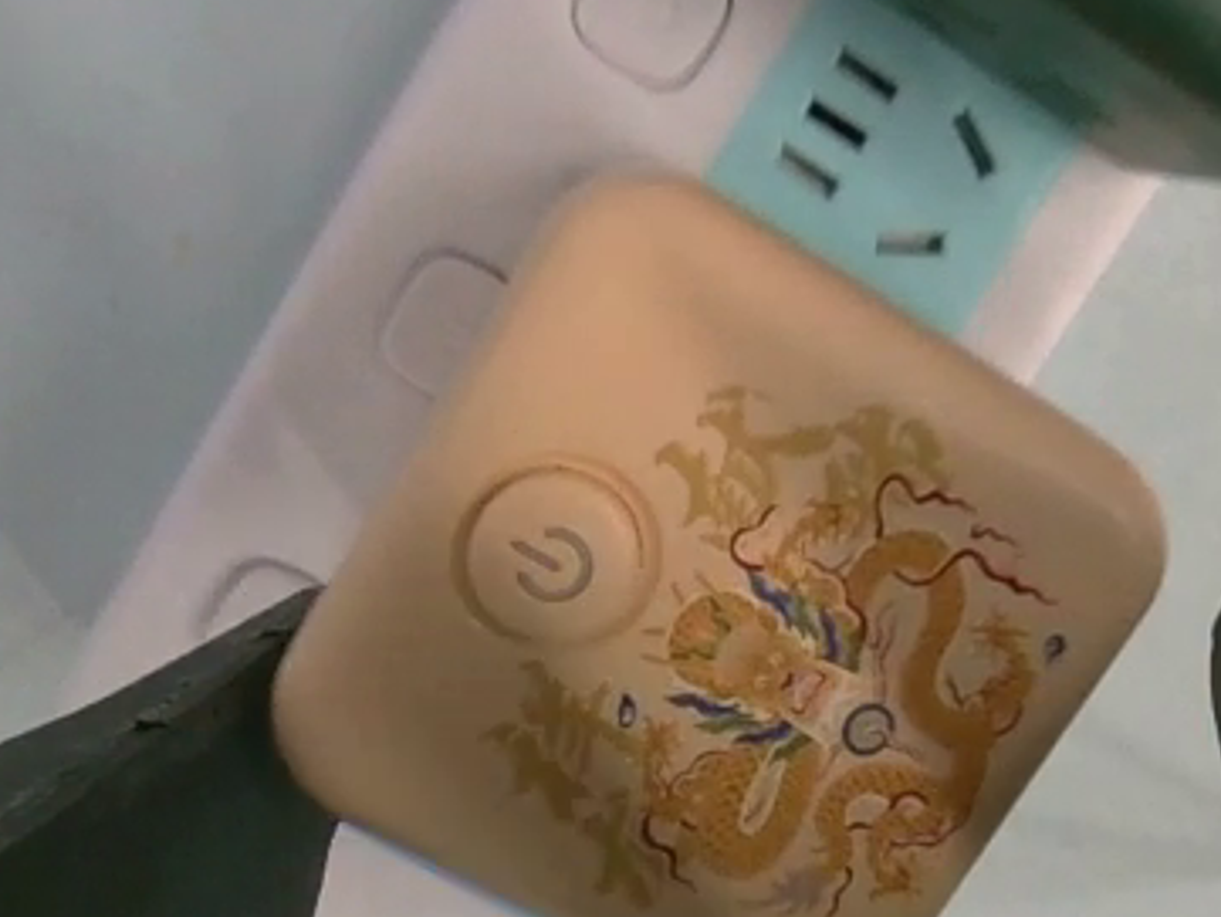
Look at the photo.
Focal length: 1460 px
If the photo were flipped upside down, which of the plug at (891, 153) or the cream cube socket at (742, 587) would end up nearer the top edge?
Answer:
The cream cube socket.
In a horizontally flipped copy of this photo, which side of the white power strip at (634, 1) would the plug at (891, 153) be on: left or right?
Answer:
Left.
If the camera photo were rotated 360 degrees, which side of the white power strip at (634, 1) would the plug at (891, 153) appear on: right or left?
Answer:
Right.
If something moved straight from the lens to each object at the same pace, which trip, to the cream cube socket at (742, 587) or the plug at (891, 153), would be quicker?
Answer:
The cream cube socket.
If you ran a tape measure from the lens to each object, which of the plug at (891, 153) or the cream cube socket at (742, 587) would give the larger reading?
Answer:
The plug.
